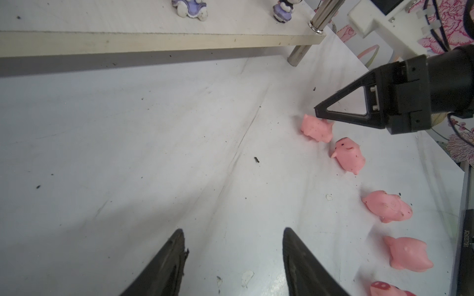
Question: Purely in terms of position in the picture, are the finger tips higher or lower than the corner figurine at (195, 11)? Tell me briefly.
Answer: The finger tips are lower in the picture.

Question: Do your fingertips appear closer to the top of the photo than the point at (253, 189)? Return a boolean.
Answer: False.

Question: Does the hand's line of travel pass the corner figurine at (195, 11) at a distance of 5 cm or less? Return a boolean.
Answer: False

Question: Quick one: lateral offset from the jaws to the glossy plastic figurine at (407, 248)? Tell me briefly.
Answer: Just about 19.0 cm to the right.

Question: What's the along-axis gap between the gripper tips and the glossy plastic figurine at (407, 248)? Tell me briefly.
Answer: Estimated 5.1 cm.

